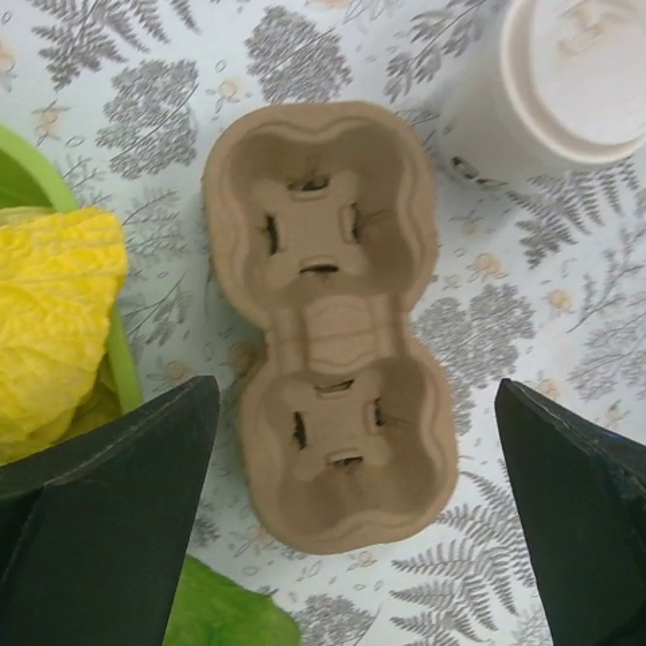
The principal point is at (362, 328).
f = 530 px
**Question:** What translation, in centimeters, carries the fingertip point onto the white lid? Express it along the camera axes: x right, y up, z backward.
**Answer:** 10.4, 13.8, -7.9

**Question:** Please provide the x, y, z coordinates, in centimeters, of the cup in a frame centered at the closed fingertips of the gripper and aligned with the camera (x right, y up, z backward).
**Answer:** 8.9, 11.8, -7.5

